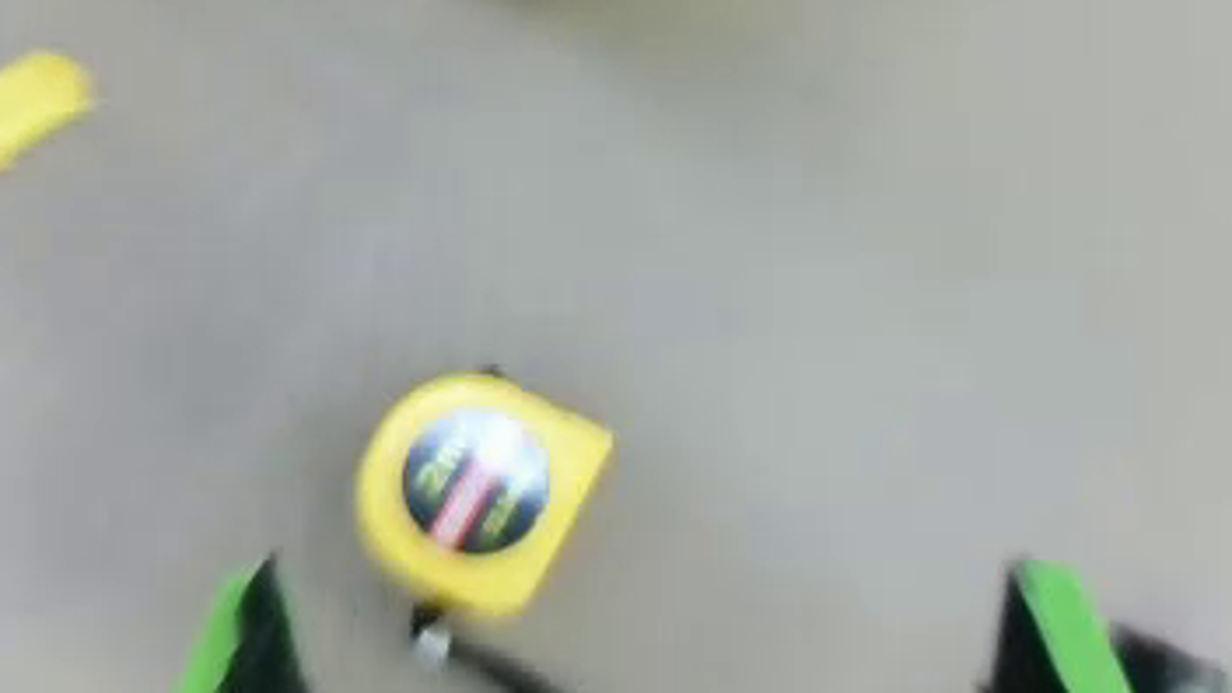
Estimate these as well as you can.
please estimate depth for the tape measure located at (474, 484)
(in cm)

Estimated at 32.5 centimeters.

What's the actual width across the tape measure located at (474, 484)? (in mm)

I'd say 55 millimeters.

